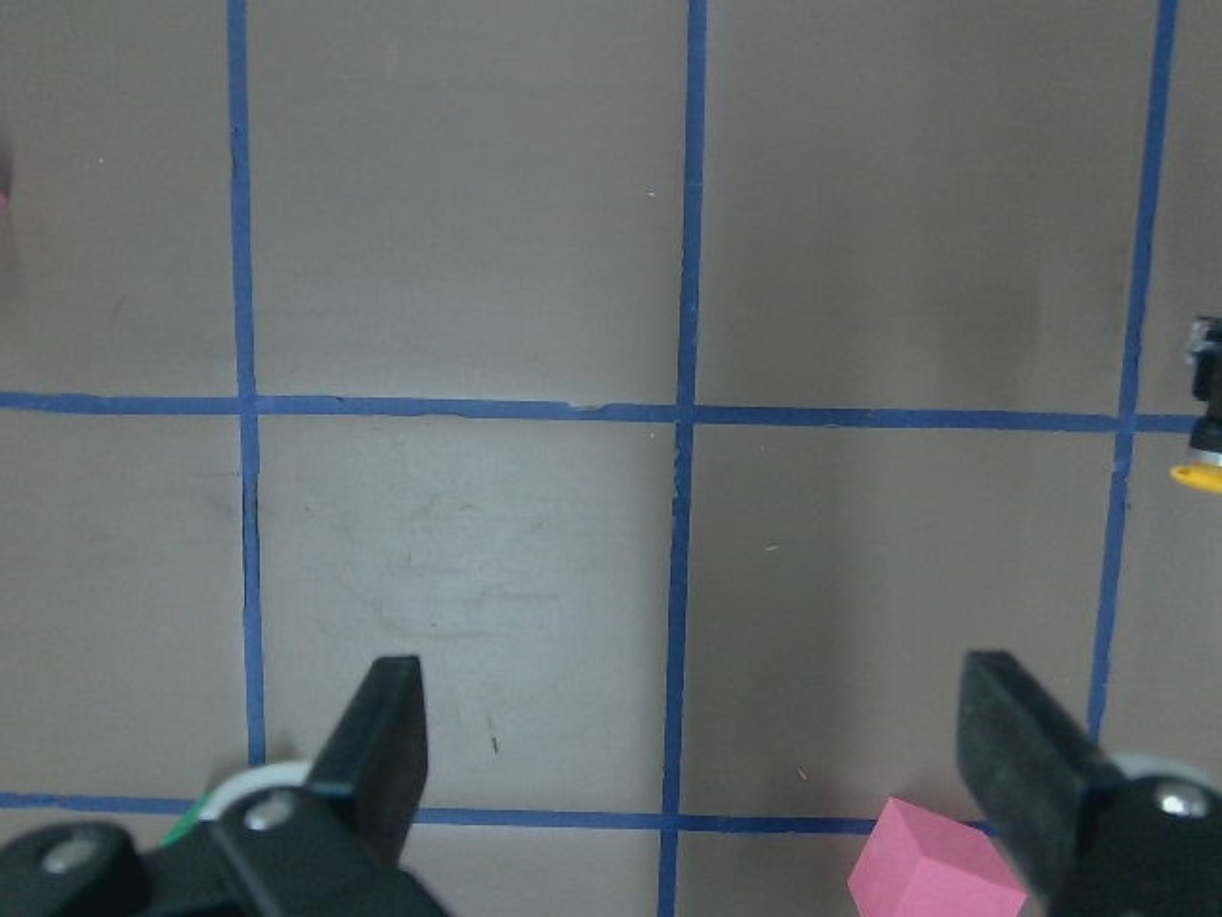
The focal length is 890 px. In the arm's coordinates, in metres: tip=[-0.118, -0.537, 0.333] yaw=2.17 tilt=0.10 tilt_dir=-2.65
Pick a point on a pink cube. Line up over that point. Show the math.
Pink cube: pixel (927, 864)
Spot straight below the gripper: (656, 460)
Error right in the image ≈ 0.133 m
Error up in the image ≈ -0.200 m
Image right, in the arm's axes = (cos(yaw), sin(yaw)) = (cos(2.17), sin(2.17)) = (-0.564, 0.826)
Image up, in the arm's axes = (-sin(yaw), cos(yaw)) = (-0.826, -0.564)
Move = error right · image right + error up · image up = 0.133 · (-0.564, 0.826) + (-0.200) · (-0.826, -0.564) = (0.090, 0.223) m
Target = tip + move = (-0.118, -0.537) + (0.090, 0.223) = (-0.028, -0.314) m
Length of the move = √(0.090² + 0.223²) = 0.240 m
Lined up before moving (within 0.02 m)? 0.240 ≥ 0.02, so no
